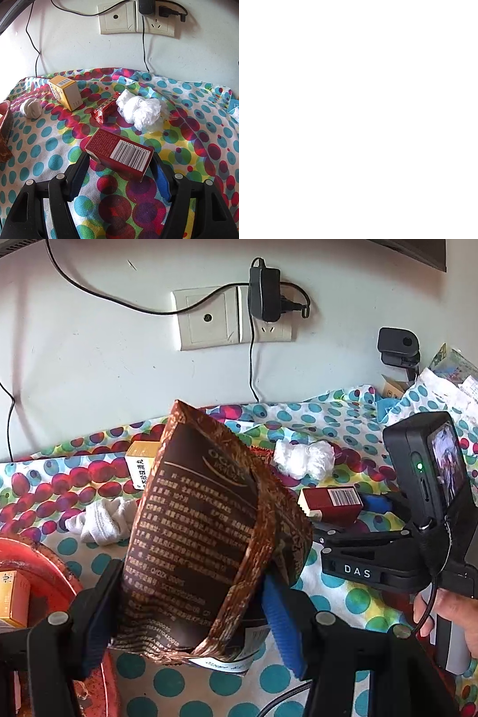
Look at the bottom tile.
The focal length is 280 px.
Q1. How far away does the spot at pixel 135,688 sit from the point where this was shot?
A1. Somewhere near 156 mm.

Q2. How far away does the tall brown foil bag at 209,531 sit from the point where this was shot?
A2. Somewhere near 92 mm.

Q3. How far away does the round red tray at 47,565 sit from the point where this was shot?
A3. Somewhere near 199 mm.

